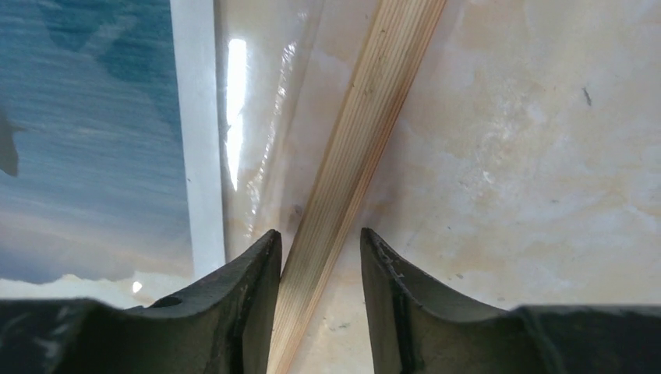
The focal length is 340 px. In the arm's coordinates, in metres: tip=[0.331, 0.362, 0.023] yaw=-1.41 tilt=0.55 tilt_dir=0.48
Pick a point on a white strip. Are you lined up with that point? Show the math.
White strip: at (191, 83)
Going straight down, the gripper lands at: (321, 235)
Offset right in the image ≈ -0.052 m
Offset up in the image ≈ 0.063 m
Image right, in the arm's axes = (cos(yaw), sin(yaw)) = (cos(-1.41), sin(-1.41)) = (0.160, -0.987)
Image up, in the arm's axes = (-sin(yaw), cos(yaw)) = (0.987, 0.160)
Move = offset right * image right + offset up * image up = -0.052 * (0.160, -0.987) + 0.063 * (0.987, 0.160) = (0.054, 0.061) m
New position = tip + move = (0.331, 0.362) + (0.054, 0.061) = (0.385, 0.423) m
Distance to move = sqrt(0.054^2 + 0.061^2) = 0.081 m
Lined up (within 0.02 m)? 0.081 >= 0.02, so no
